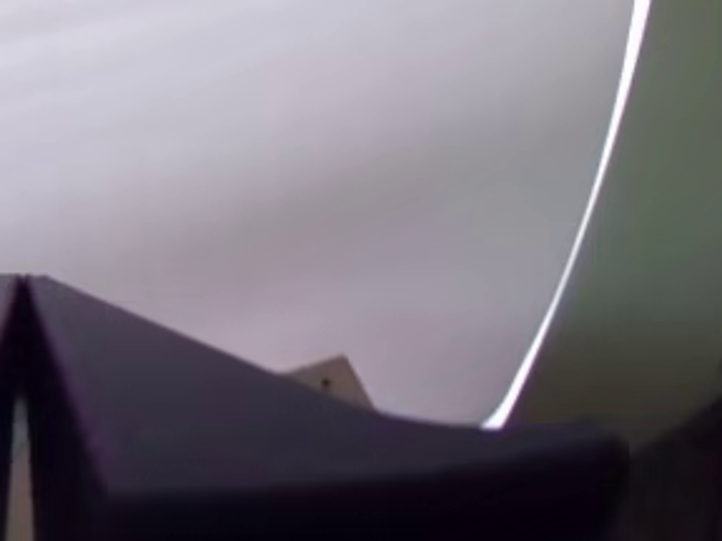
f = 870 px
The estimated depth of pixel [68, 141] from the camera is 42.1 cm.
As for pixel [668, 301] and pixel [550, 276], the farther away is pixel [668, 301].
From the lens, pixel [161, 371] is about 6.9 cm away.
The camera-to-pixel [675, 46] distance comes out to 64.8 cm.
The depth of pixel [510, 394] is 91.0 cm.
